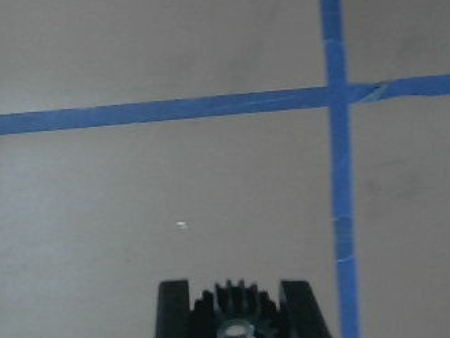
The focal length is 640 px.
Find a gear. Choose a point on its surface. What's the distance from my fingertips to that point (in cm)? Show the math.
Where the fingertips would meet: at (233, 320), depth ≈ 16.0 cm
Gear: at (236, 337), depth ≈ 13.7 cm
Forward = object depth − fingertip depth = 13.7 − 16.0 = -2.3 cm
Right of the fingertips ≈ -0.1 cm
Down from the fingertips ≈ -0.5 cm
Total distance = √(forward² + right² + down²) = √((-2.3)² + (-0.1)² + (-0.5)²) = 2.4 cm
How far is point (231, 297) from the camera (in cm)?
14.2
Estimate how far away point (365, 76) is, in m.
0.308
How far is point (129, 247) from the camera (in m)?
0.321
